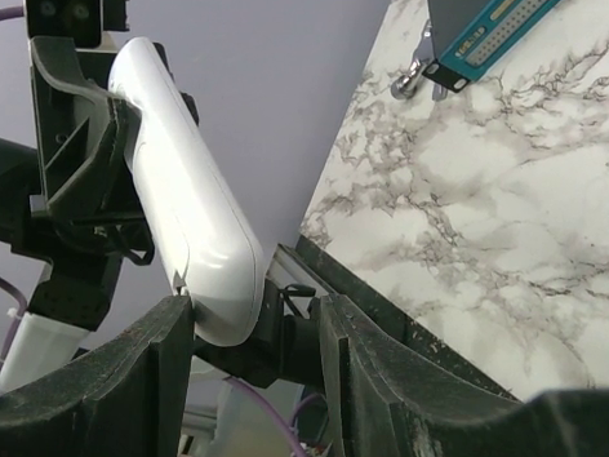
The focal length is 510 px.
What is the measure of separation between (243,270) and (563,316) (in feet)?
0.78

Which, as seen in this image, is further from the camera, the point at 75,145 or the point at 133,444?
the point at 75,145

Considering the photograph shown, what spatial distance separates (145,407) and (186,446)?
0.83 metres

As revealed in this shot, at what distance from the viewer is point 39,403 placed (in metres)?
0.07

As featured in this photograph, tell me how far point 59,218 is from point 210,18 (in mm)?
511

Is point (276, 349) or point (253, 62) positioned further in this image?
point (253, 62)

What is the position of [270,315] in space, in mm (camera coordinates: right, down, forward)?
(-30, 76, 438)

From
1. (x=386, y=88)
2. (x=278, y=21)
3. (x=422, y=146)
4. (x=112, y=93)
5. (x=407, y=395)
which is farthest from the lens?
(x=278, y=21)

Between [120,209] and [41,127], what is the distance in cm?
5.6

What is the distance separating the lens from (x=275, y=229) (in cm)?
75.8

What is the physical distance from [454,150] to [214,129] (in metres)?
0.36

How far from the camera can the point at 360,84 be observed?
0.69 m

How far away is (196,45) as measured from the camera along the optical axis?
0.67m

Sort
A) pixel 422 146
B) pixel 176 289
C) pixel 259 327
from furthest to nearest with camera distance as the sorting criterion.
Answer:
pixel 422 146 > pixel 259 327 > pixel 176 289

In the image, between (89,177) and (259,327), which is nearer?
(89,177)

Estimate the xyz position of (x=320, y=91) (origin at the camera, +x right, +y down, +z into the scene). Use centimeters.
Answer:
(2.2, -19.6, 73.2)

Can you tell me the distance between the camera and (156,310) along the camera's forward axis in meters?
0.12

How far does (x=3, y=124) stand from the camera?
24.62 inches

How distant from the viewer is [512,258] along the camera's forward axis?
1.153 feet

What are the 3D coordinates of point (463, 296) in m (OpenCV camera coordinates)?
(0.118, 0.050, 0.382)

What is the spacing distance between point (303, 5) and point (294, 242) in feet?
1.10

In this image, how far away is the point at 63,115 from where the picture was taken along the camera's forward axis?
25.0 centimetres

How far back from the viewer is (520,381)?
0.31 meters
